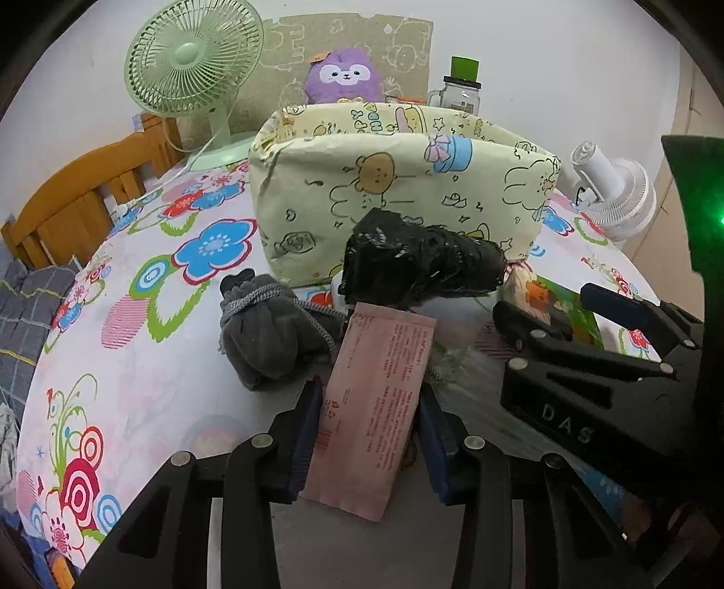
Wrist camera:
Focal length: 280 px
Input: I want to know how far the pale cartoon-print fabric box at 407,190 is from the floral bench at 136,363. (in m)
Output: roughly 0.205 m
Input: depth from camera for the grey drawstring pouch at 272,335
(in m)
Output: roughly 0.121 m
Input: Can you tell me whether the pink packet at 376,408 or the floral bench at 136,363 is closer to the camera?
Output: the pink packet
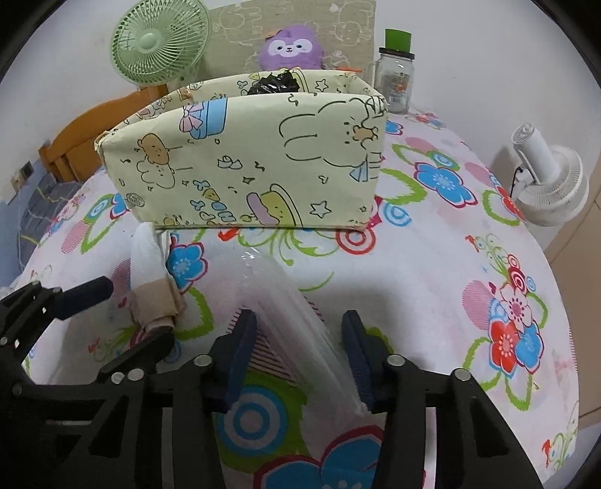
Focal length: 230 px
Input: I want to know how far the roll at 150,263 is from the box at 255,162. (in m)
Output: roughly 0.099 m
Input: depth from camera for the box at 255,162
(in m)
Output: roughly 0.120 m
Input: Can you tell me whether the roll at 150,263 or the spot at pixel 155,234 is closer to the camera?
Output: the roll at 150,263
